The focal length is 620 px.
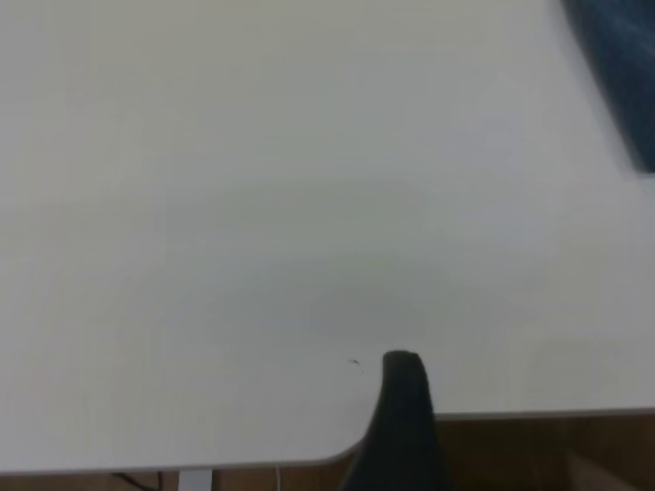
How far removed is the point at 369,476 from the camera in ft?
0.27

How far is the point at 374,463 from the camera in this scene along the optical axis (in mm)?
86

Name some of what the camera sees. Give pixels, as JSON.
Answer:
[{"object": "pants", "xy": [619, 61]}]
